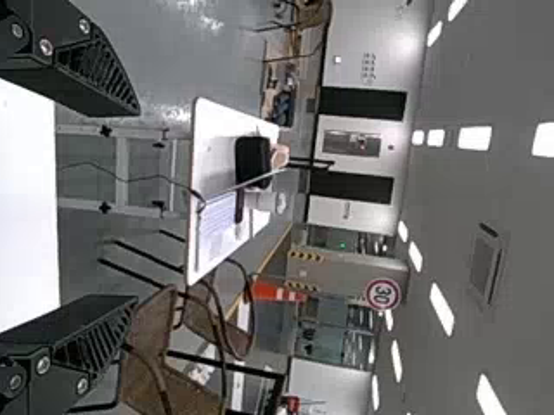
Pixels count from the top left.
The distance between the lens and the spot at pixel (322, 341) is 9.33 m.
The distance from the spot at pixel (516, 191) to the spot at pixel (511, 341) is 1.35 m.
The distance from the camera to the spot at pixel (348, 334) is 9.22 m.
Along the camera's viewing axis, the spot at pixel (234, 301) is 4.68 m out.
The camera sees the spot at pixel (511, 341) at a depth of 3.26 m.
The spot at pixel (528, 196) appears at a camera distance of 3.26 m.
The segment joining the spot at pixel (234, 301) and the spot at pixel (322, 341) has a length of 5.39 m.
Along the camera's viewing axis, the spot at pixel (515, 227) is 3.42 m out.
